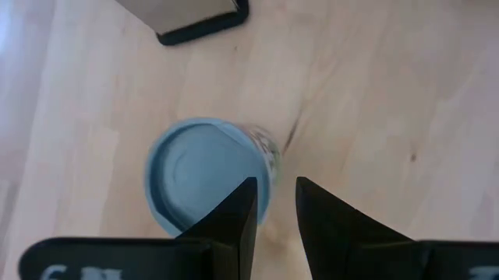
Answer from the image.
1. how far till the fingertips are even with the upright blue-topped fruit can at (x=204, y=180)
1.3 cm
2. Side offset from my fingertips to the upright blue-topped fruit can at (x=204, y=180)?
Left by 3.3 cm
